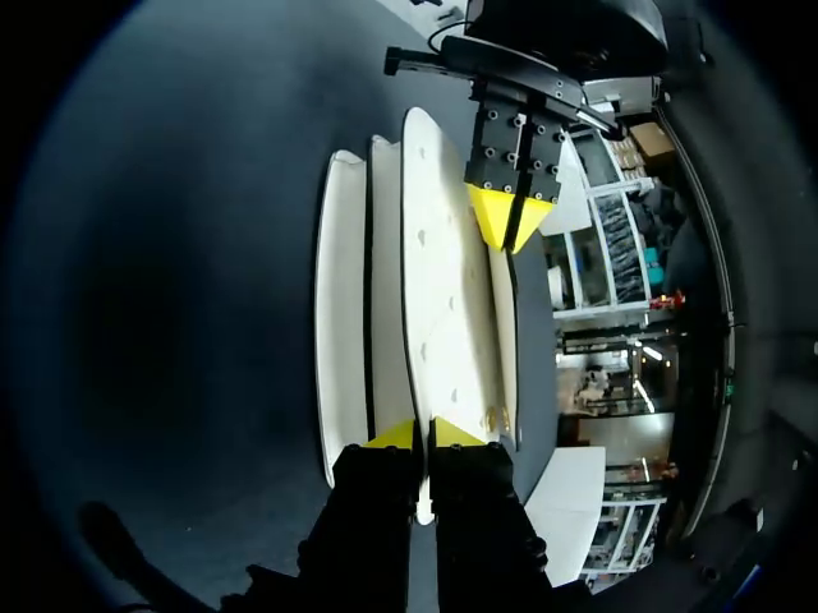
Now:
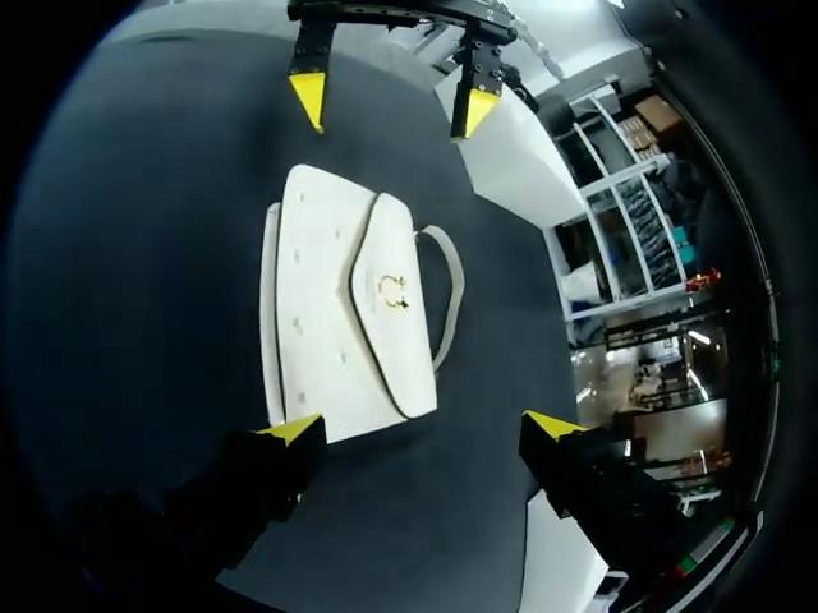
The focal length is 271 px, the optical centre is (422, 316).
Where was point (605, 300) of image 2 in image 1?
[566, 306]
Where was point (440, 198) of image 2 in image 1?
hidden
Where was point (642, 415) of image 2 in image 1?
[586, 419]
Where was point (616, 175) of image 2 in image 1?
[597, 189]
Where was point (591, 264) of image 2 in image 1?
[557, 270]
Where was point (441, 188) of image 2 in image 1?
hidden
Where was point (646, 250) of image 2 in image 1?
[614, 265]
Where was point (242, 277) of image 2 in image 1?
[281, 254]
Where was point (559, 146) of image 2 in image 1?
hidden
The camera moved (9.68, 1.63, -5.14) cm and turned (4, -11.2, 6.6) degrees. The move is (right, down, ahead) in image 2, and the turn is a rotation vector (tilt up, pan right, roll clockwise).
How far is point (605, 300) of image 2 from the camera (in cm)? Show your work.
In image 1: (566, 306)
Lens distortion: too large to triangulate
Estimated depth ≈ 201.2 cm
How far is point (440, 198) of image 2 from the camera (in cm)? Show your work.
In image 1: hidden, so can't triangulate
Estimated depth ≈ 37.7 cm
